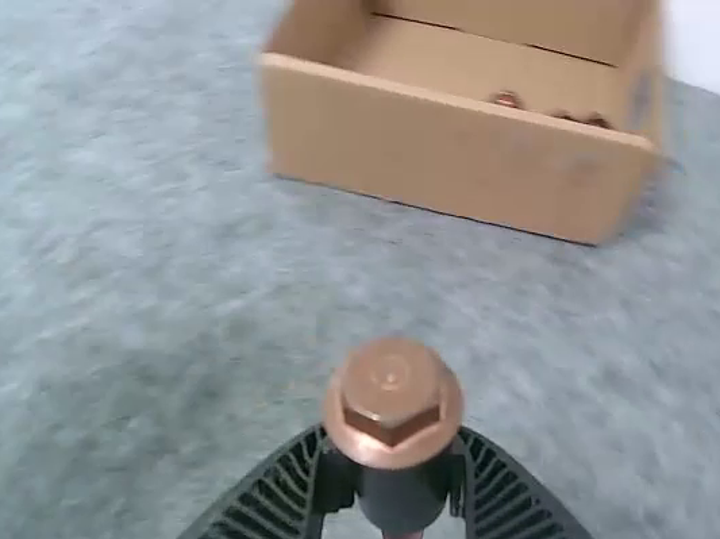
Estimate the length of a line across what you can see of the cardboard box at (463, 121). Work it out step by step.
True size ≈ 19.1 cm
Endpoints: (268, 121), (661, 121)
Apparent size = 661 - 268 = 393 px
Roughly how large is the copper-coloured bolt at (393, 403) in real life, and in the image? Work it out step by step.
True size ≈ 2.4 cm
Endpoints: (324, 403), (461, 403)
Apparent size = 461 - 324 = 137 px
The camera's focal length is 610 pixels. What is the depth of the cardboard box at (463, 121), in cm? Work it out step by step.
Distance = focal length * true size / apparent size = 610 * 19.1 / 393 = 29.6 cm
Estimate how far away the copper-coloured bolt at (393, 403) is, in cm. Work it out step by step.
Distance = focal length * true size / apparent size = 610 * 2.4 / 137 = 10.7 cm
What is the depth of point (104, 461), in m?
0.233
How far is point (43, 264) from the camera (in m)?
0.281
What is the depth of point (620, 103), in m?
0.388
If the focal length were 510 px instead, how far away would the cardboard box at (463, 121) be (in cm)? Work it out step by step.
Distance = focal length * true size / apparent size = 510 * 19.1 / 393 = 24.8 cm
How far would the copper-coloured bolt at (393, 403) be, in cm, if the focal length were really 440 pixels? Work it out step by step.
Distance = focal length * true size / apparent size = 440 * 2.4 / 137 = 7.7 cm
